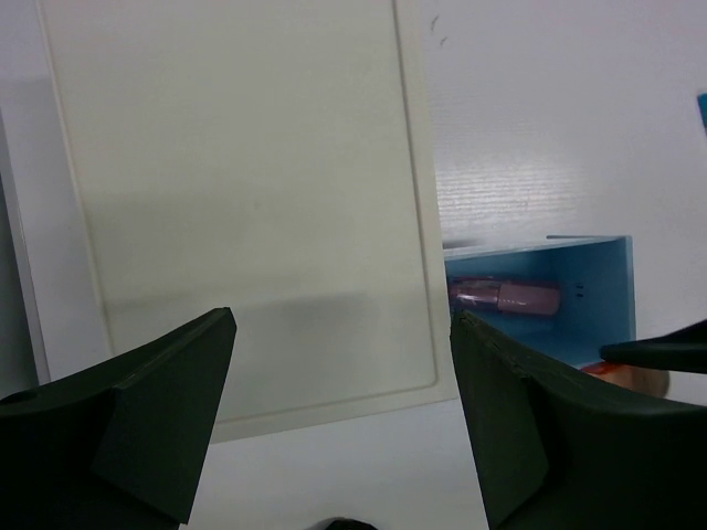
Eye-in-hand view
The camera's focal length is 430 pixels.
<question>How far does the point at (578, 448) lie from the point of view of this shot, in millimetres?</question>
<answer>Estimated at 64 millimetres.</answer>
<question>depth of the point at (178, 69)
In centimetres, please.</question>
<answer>I'd estimate 19.6 centimetres.</answer>
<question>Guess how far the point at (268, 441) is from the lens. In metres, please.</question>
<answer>Depth: 0.381 metres.</answer>
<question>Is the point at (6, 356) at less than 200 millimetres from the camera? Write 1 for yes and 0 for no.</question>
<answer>0</answer>
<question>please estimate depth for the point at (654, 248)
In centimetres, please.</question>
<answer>41.3 centimetres or so.</answer>
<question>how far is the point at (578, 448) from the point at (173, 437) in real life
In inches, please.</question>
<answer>3.5 inches</answer>
